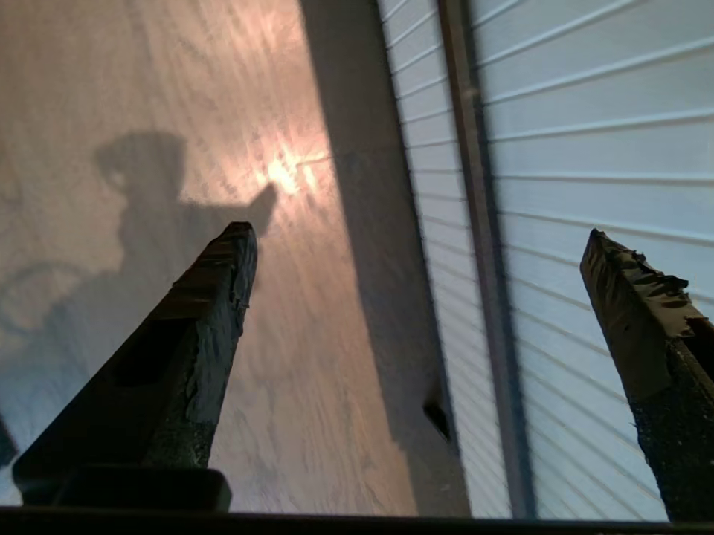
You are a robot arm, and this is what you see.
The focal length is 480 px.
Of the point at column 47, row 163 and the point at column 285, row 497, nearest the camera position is the point at column 47, row 163.
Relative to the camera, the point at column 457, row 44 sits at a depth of 263 millimeters.
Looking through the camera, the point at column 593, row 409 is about 241 millimeters away.
